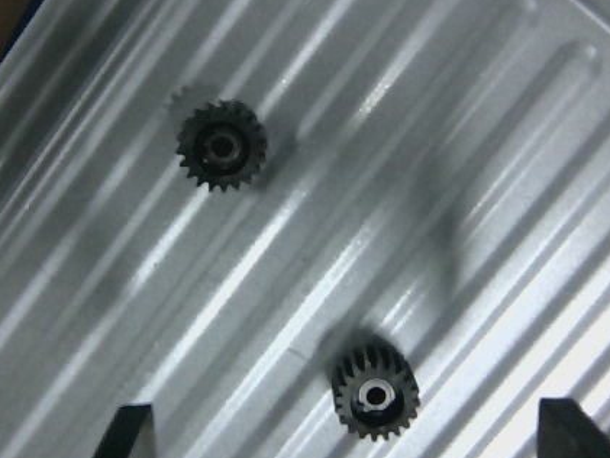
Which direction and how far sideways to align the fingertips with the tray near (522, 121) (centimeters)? Close to 4.5 centimeters to the right.
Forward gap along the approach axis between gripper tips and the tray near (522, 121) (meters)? 0.014 meters or so.
